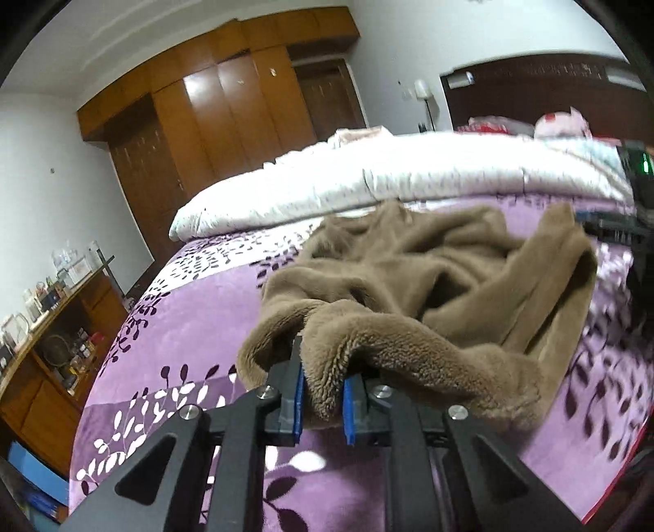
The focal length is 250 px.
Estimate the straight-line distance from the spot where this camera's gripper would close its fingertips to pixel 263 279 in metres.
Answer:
0.352

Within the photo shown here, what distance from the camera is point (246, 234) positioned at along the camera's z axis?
76.9 centimetres

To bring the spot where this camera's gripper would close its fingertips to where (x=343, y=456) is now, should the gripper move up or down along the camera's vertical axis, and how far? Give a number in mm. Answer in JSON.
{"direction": "down", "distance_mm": 114}

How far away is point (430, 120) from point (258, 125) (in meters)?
1.689

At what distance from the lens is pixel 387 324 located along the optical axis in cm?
9.2

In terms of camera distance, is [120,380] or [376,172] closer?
[120,380]

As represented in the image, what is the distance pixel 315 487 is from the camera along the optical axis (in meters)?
0.152

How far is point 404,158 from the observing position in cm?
56.3

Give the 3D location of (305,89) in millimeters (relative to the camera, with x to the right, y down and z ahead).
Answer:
(-217, -2572, 2687)

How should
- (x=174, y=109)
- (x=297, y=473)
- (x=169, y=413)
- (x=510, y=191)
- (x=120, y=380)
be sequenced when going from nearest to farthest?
1. (x=297, y=473)
2. (x=169, y=413)
3. (x=120, y=380)
4. (x=510, y=191)
5. (x=174, y=109)

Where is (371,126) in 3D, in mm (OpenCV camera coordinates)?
(686, -2088, 2923)

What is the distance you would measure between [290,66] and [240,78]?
0.541m

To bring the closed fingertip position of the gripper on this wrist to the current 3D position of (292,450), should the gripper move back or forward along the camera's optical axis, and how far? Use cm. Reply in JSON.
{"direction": "forward", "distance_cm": 5.5}

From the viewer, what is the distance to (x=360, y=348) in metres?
0.089

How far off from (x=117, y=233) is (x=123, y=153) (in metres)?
1.161

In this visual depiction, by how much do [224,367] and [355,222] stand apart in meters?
0.352

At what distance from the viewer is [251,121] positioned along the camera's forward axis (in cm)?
214.2

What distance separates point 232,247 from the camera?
68.2 cm

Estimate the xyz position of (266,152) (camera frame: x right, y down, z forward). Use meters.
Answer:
(-0.576, -1.325, 2.334)

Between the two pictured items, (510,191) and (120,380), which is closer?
(120,380)

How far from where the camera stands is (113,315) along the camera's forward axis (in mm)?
1331

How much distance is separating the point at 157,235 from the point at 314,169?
315.3 centimetres

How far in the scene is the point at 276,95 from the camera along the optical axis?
207.1cm

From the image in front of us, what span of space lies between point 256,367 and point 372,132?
108.8 centimetres

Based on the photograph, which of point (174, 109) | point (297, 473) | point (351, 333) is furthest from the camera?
point (174, 109)

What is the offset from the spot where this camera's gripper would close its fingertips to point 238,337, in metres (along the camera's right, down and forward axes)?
(-0.117, 0.047, 0.205)
